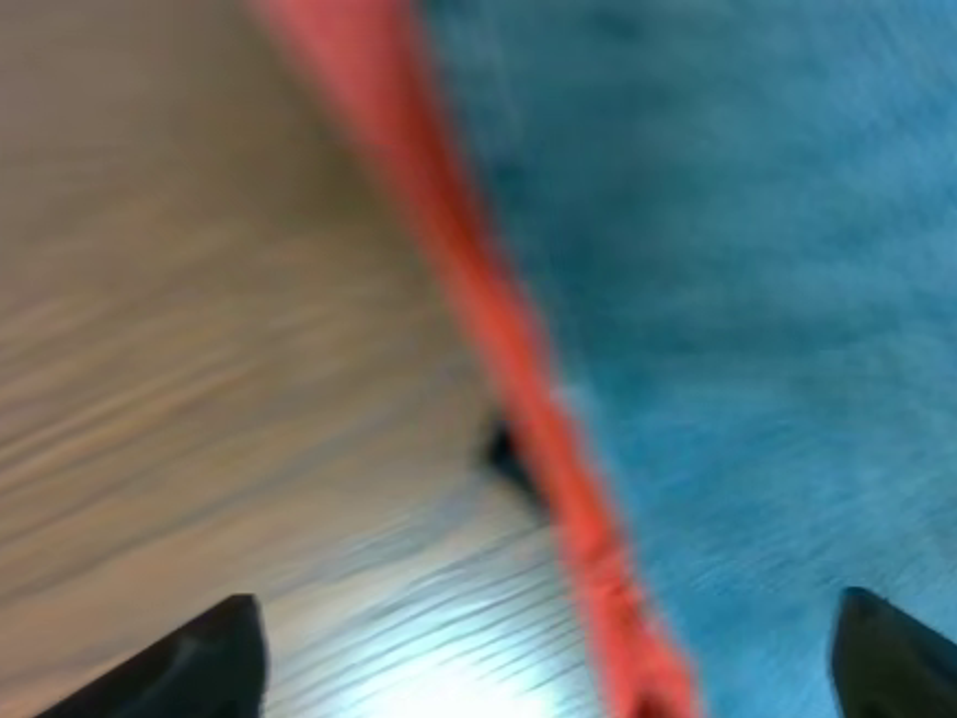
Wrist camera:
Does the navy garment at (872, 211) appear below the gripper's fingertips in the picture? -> No.
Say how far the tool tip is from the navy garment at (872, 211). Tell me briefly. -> Close to 5.1 inches.
